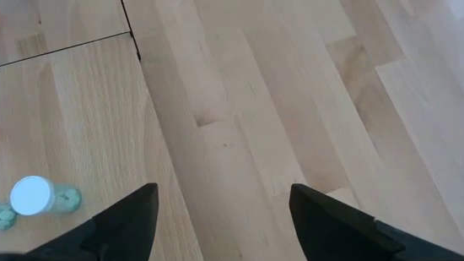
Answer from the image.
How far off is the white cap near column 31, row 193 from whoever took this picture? 7.2 in
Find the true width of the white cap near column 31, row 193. 1.1 in
